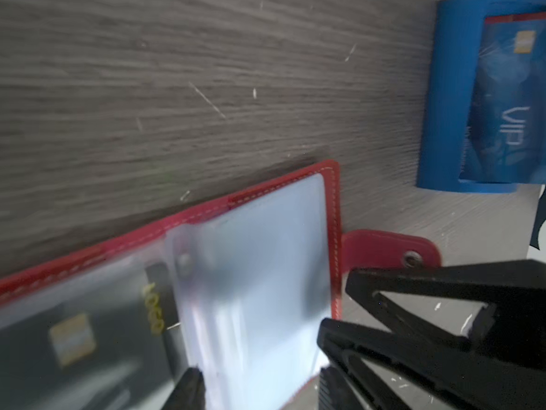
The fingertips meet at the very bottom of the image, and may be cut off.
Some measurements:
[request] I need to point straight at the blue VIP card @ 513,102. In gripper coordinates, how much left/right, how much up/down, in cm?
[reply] right 14.9 centimetres and up 6.1 centimetres
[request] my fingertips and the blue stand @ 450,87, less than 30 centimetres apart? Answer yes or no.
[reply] yes
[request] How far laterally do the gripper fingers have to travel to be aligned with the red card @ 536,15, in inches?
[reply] right 6.0 inches
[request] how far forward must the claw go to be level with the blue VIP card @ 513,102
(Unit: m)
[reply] 0.123 metres
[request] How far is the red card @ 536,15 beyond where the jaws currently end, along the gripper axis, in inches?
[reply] 5.2 inches
